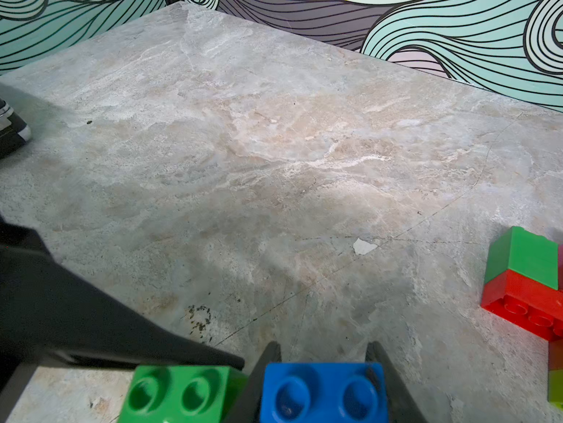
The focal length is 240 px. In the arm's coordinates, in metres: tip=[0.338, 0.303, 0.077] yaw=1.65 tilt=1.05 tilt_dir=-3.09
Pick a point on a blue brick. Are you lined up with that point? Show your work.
Blue brick: pixel (323, 401)
Spot straight below the gripper: (314, 370)
Offset right in the picture ≈ -0.001 m
Offset up in the picture ≈ -0.013 m
Picture right, in the arm's axes = (cos(yaw), sin(yaw)) = (cos(1.65), sin(1.65)) = (-0.079, 0.997)
Picture up, in the arm's axes = (-sin(yaw), cos(yaw)) = (-0.997, -0.079)
Move = offset right × picture right + offset up × picture up = -0.001 × (-0.079, 0.997) + (-0.013) × (-0.997, -0.079) = (0.013, 0.000) m
Goal = tip + move = (0.338, 0.303) + (0.013, 0.000) = (0.351, 0.303) m
Distance to move = √(0.013² + 0.000²) = 0.013 m
Lined up (within 0.02 m)? 0.013 < 0.02, so yes
